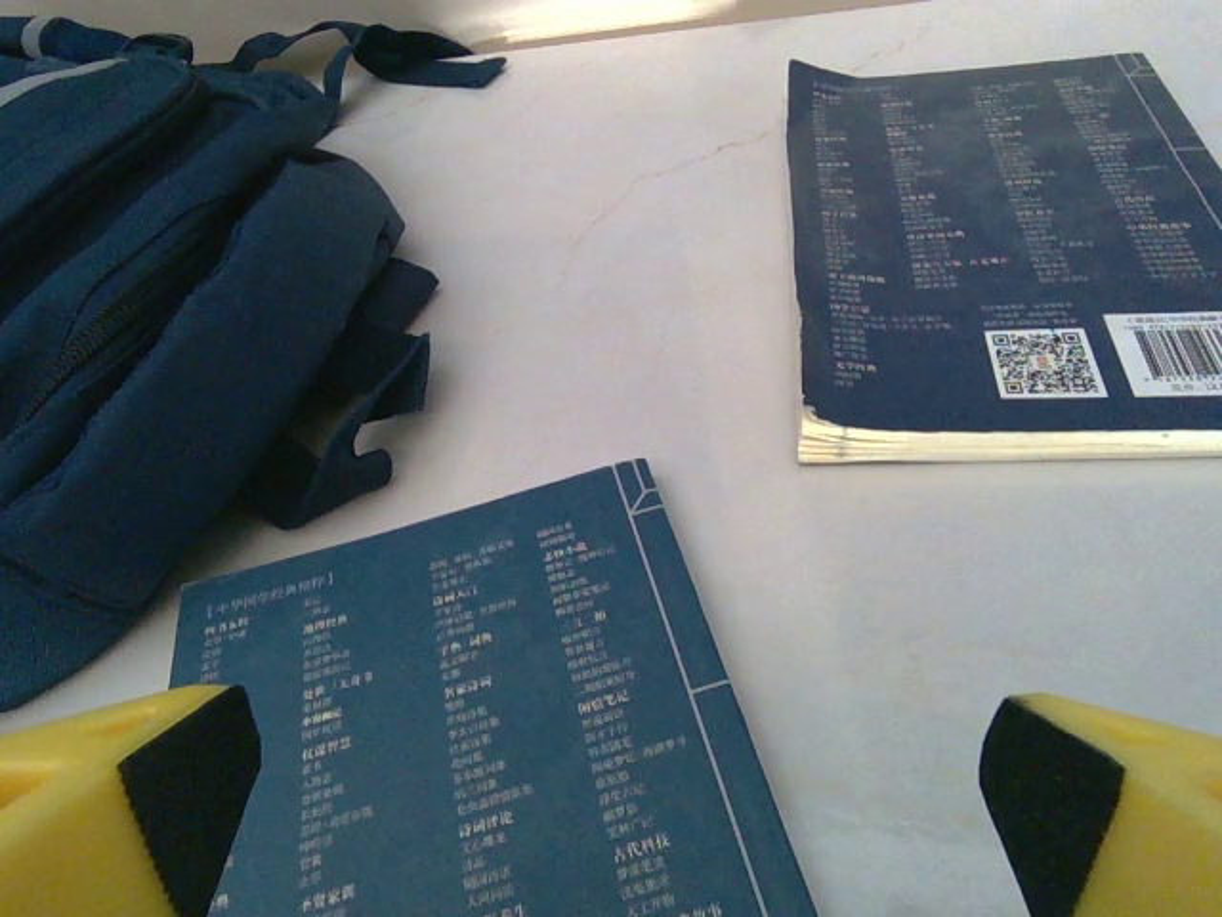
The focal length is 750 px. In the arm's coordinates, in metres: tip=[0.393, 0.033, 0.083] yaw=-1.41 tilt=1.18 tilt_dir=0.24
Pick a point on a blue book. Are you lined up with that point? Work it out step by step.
Blue book: pixel (1007, 228)
Going straight down, the gripper lands at: (673, 844)
Error right in the image ~ 0.110 m
Error up in the image ~ 0.166 m
Image right, in the arm's axes = (cos(yaw), sin(yaw)) = (cos(-1.41), sin(-1.41)) = (0.160, -0.987)
Image up, in the arm's axes = (-sin(yaw), cos(yaw)) = (0.987, 0.160)
Move = error right * image right + error up * image up = 0.110 * (0.160, -0.987) + 0.166 * (0.987, 0.160) = (0.181, -0.082) m
New position = tip + move = (0.393, 0.033) + (0.181, -0.082) = (0.574, -0.049) m
Distance to move = sqrt(0.181**2 + (-0.082)**2) = 0.199 m
Lined up (within 0.02 m)? 0.199 >= 0.02, so no
